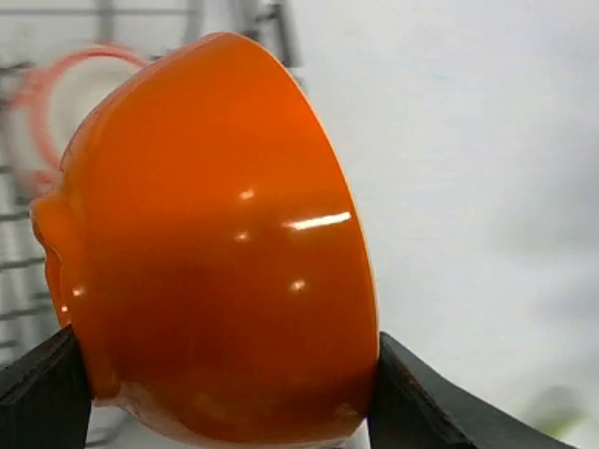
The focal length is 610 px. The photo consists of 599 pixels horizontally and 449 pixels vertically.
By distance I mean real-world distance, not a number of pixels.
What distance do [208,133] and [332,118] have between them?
1.161 ft

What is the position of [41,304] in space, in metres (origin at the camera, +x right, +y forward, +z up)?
(-0.158, 0.357, -0.048)

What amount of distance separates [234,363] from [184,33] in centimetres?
34.8

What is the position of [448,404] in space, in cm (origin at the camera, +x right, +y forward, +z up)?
(2.4, 9.6, -2.9)

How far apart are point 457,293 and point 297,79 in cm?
21.8

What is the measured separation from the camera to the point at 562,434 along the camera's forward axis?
518 mm

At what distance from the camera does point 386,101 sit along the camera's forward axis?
0.50 m

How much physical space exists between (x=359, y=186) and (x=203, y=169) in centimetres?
36.1

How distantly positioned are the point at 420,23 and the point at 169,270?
45.7cm

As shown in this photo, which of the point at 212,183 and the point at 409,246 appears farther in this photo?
the point at 409,246

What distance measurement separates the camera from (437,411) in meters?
0.09

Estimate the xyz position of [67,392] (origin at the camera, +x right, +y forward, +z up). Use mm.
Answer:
(-46, 114, -33)

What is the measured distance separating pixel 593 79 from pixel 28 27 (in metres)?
0.52

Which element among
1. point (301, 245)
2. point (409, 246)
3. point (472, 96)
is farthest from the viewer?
point (472, 96)

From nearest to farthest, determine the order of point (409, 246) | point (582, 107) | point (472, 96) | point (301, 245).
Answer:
point (301, 245)
point (409, 246)
point (472, 96)
point (582, 107)

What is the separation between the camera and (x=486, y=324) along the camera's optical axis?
0.52 meters

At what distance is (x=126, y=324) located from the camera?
0.12 m

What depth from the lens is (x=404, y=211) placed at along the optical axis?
495 mm

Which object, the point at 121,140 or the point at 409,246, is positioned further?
the point at 409,246

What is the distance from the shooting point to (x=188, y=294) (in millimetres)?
119

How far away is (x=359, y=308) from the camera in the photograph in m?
0.12

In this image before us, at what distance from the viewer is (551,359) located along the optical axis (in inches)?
21.85

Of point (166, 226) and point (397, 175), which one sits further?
point (397, 175)
